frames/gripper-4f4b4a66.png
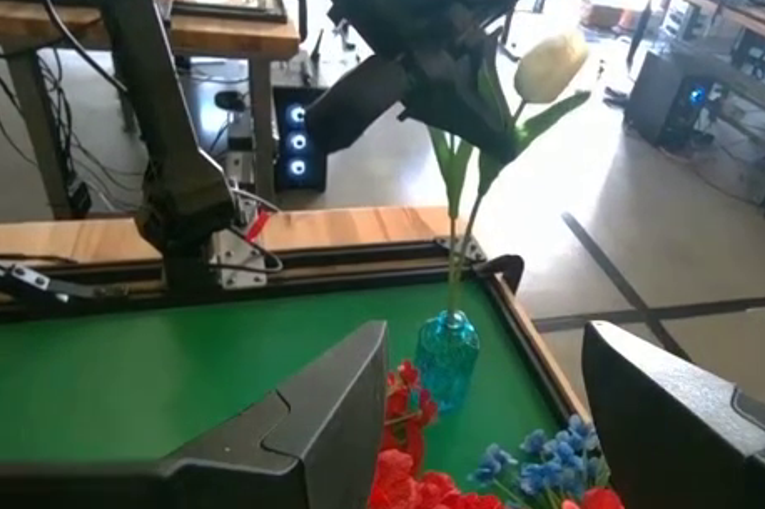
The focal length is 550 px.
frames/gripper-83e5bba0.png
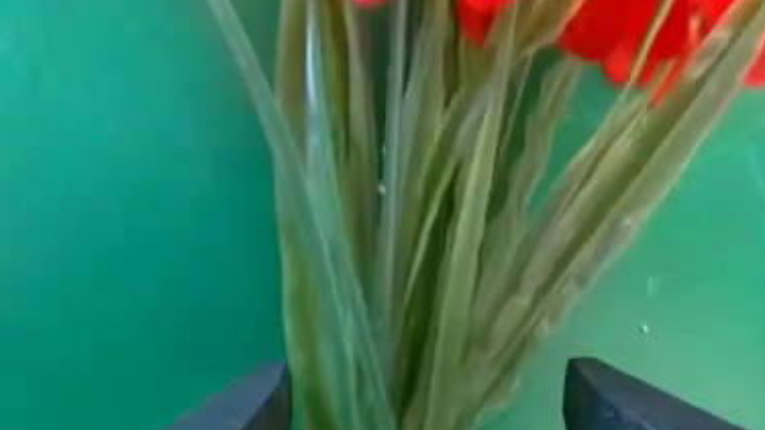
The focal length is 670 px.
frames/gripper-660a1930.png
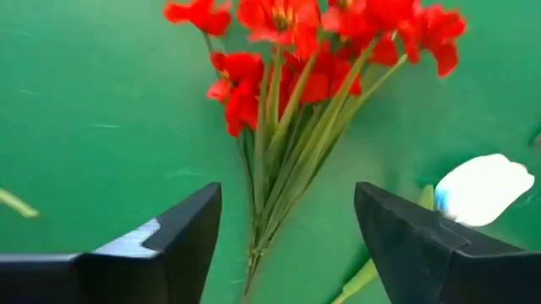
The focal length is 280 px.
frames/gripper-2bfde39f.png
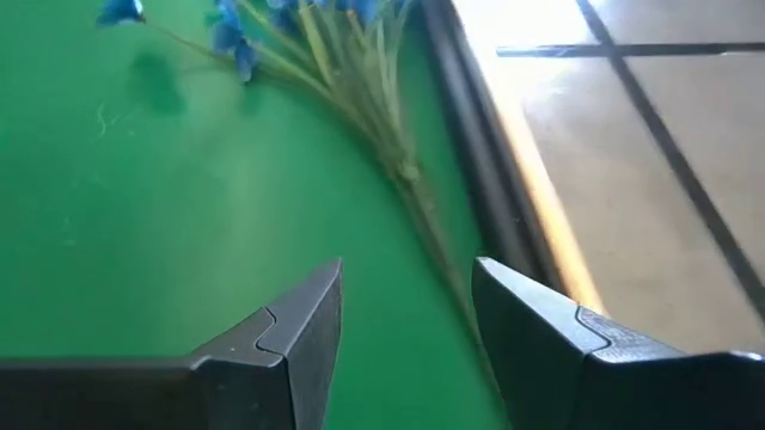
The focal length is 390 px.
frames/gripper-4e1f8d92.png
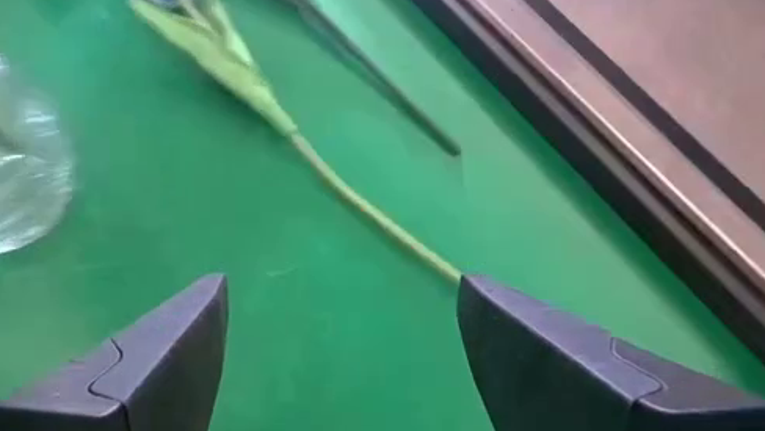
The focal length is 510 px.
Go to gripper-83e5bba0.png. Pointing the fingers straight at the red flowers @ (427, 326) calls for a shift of 0.3 centimeters to the left and 1.1 centimeters up.
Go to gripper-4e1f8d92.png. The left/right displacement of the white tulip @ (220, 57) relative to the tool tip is 5.6 centimeters to the left.
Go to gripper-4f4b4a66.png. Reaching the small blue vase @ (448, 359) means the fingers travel 1.1 centimeters to the left, 22.8 centimeters down and 37.1 centimeters forward.
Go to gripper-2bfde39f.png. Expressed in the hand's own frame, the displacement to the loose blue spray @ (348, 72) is 2.7 centimeters to the left, 5.2 centimeters up and 11.6 centimeters forward.
